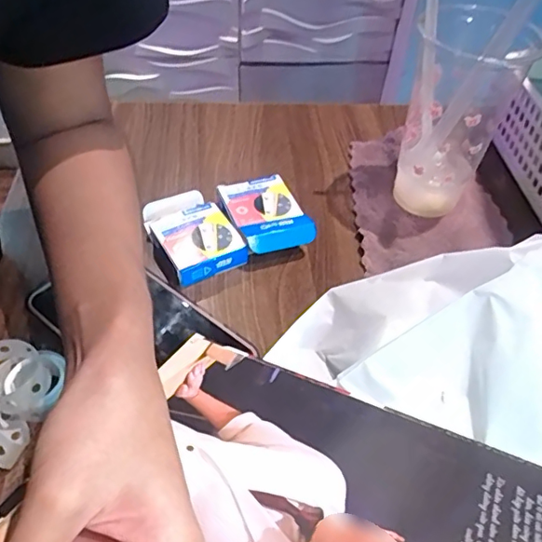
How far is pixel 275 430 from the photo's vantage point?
0.288m

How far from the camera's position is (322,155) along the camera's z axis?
1.769ft

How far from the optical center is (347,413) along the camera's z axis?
30.4 centimetres

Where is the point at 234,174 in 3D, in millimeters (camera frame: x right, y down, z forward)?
(-35, -90, 501)

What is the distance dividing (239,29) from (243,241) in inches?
52.31

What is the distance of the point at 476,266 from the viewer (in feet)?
1.188

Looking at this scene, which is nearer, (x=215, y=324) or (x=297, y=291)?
(x=215, y=324)

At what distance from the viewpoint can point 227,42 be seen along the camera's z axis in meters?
1.607

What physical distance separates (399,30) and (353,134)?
1.143 metres

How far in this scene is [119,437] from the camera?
0.194 metres

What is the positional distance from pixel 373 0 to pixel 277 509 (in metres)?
1.550

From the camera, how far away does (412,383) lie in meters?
0.314

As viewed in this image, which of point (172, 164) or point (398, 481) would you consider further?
point (172, 164)

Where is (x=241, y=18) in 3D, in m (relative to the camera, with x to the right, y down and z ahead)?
(-0.082, -0.710, 1.525)

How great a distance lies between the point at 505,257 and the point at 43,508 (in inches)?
12.16

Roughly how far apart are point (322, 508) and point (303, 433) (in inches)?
1.80

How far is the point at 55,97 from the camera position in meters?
0.311

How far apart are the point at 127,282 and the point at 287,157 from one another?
0.312 metres

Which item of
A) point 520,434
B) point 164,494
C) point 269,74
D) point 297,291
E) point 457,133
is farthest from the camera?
point 269,74

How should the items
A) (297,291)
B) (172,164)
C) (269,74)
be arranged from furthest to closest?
(269,74) → (172,164) → (297,291)

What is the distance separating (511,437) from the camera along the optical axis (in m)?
0.293

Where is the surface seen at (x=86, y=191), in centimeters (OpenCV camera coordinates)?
(-10.5, -4.5, 30.3)

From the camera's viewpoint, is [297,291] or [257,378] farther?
[297,291]
